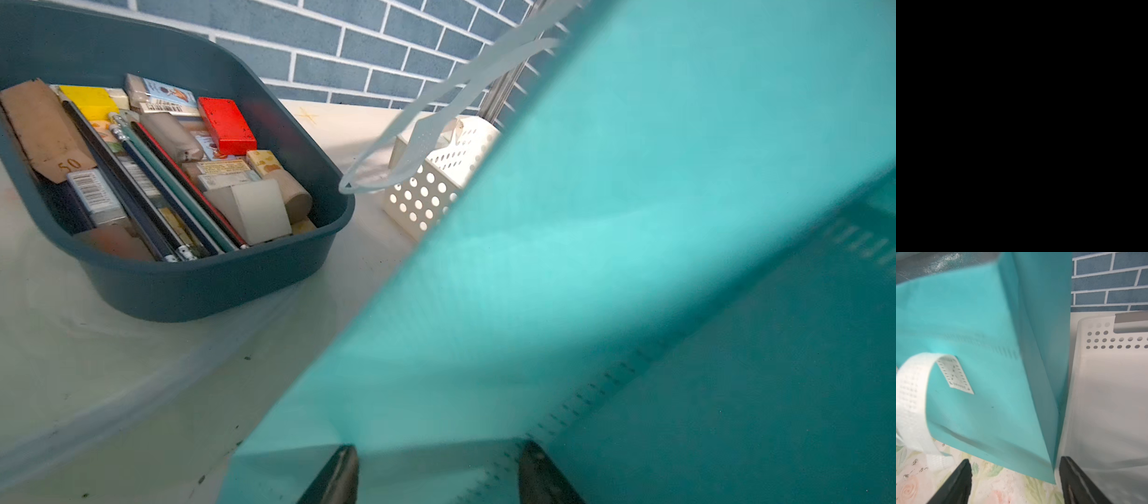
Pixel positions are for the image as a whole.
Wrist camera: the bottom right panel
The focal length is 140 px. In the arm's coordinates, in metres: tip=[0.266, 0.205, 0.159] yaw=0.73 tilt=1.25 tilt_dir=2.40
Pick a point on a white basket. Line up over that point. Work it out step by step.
White basket: at (1137, 343)
Where the gripper would land: (1043, 498)
Offset right in the image: about 0.222 m
Offset up in the image: about 0.221 m
Image right, in the arm's axes = (cos(yaw), sin(yaw)) = (cos(0.73), sin(0.73)) = (0.745, 0.667)
Image up, in the arm's axes = (-sin(yaw), cos(yaw)) = (-0.667, 0.745)
Move = offset right * image right + offset up * image up = 0.222 * (0.745, 0.667) + 0.221 * (-0.667, 0.745) = (0.018, 0.313) m
New position = tip + move = (0.266, 0.205) + (0.018, 0.313) = (0.284, 0.518) m
Length of the move = sqrt(0.018^2 + 0.313^2) = 0.314 m
Already lined up (within 0.02 m)? 0.314 >= 0.02, so no
